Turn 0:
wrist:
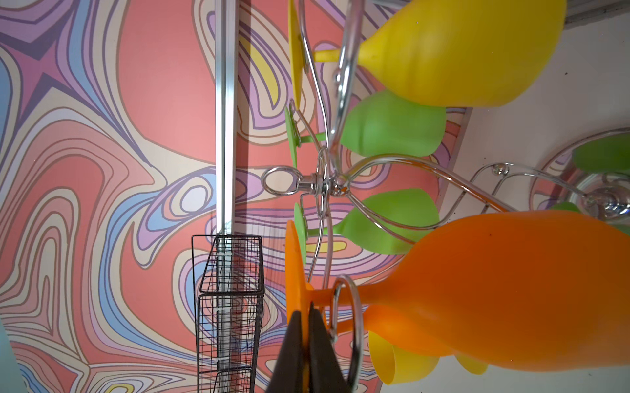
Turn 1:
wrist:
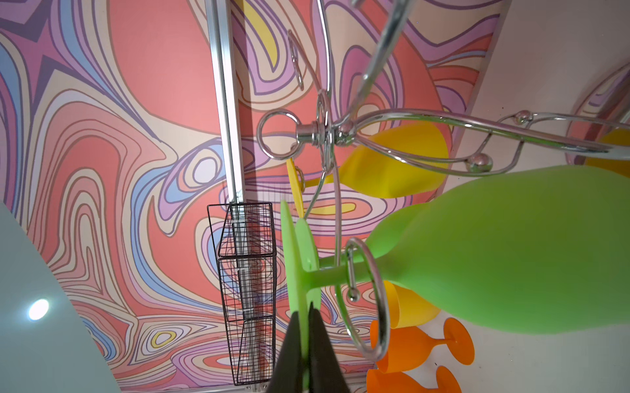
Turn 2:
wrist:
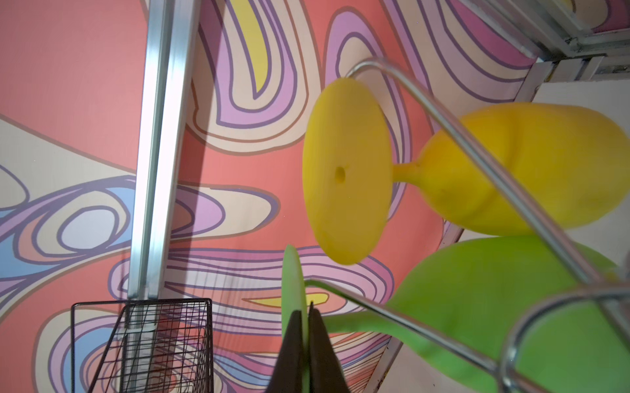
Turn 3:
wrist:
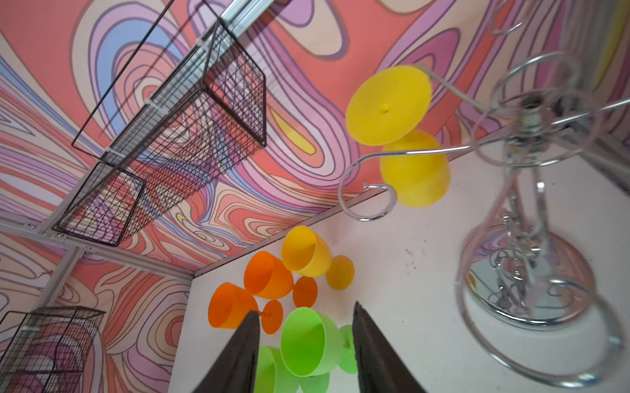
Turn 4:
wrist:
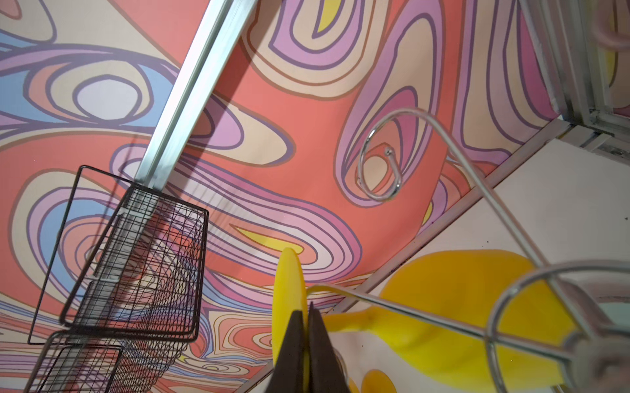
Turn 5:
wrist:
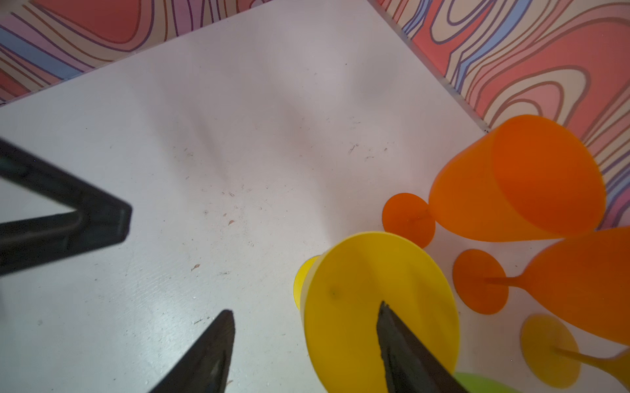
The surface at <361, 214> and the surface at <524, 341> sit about 24.5 centimeters from each other.
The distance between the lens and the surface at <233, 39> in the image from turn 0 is 33.4 centimeters.
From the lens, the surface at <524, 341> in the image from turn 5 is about 27.3 centimeters away.
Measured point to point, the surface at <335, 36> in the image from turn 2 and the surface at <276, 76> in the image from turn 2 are 7.9 centimeters apart.
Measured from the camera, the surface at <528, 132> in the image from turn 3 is 13.3 centimeters away.
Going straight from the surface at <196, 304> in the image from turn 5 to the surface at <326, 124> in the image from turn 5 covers 28.7 centimeters.
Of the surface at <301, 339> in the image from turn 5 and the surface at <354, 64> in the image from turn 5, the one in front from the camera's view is the surface at <301, 339> in the image from turn 5.
